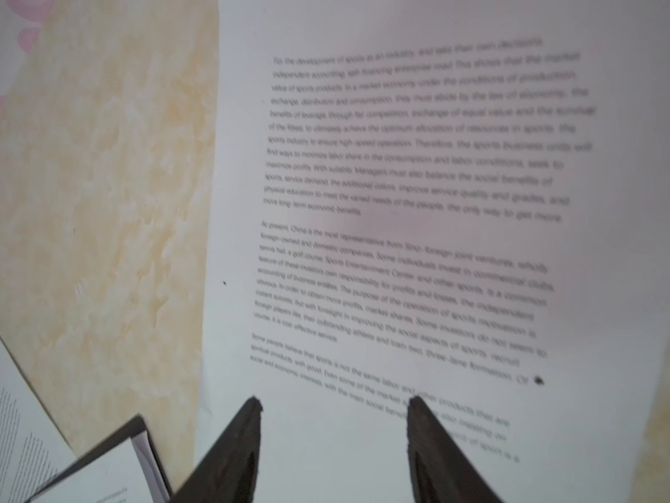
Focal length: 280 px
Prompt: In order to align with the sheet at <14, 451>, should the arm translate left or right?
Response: Left

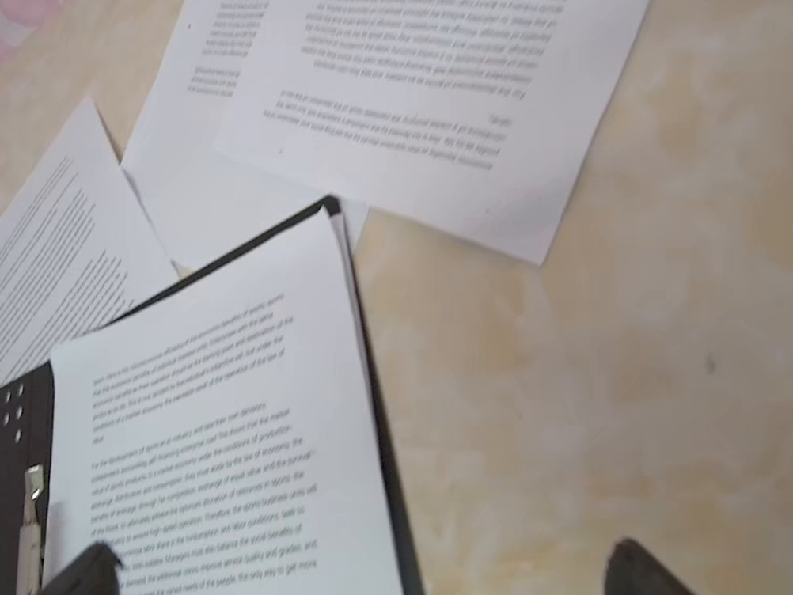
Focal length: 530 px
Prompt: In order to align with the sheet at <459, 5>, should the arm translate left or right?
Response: Right

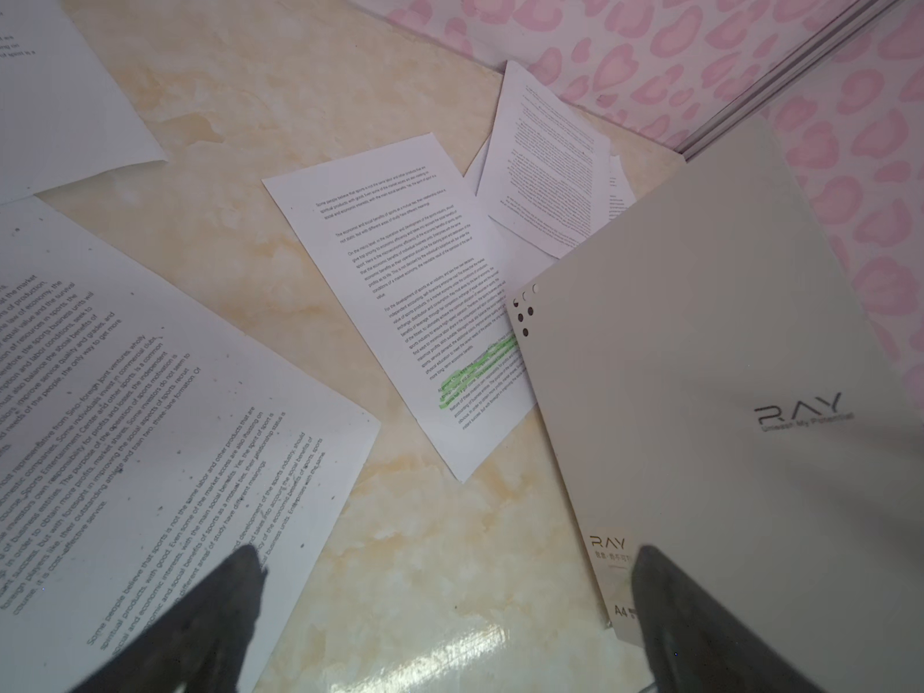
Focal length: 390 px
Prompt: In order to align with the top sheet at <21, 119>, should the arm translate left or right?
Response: Left

